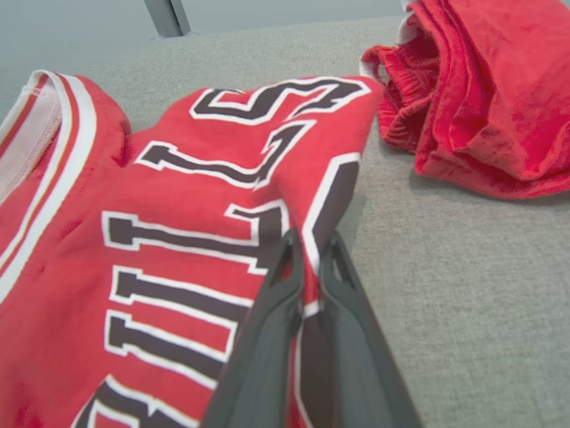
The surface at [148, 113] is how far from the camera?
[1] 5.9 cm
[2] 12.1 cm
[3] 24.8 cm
[3] 24.8 cm
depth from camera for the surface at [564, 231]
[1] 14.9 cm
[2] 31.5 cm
[1] 14.9 cm
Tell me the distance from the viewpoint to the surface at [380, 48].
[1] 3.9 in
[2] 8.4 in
[2] 8.4 in
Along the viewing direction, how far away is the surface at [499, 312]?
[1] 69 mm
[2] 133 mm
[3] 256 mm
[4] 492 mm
[2] 133 mm
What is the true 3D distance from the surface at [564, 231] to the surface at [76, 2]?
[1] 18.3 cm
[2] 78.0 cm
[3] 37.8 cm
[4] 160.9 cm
[2] 78.0 cm
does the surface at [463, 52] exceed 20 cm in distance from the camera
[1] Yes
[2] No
[2] No
